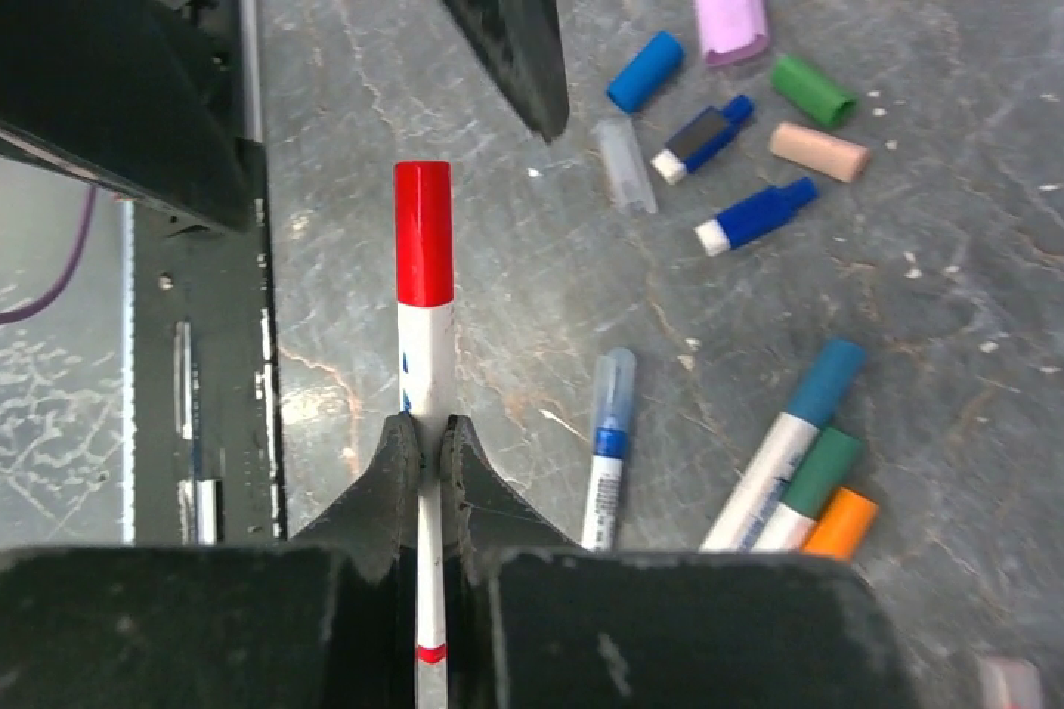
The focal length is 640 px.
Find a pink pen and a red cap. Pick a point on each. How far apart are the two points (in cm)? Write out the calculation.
Pink pen: pixel (733, 36), depth: about 24.0 cm
Red cap: pixel (420, 177), depth: about 13.2 cm
Offset across the image: about 14.3 cm
Depth offset = 24.0 - 13.2 = 10.8 cm
Distance = sqrt(offset across the image^2 + depth offset^2) = sqrt(14.3^2 + 10.8^2) = 17.9 cm
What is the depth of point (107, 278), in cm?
43.9
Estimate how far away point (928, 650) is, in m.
0.198
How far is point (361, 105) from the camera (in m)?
0.351
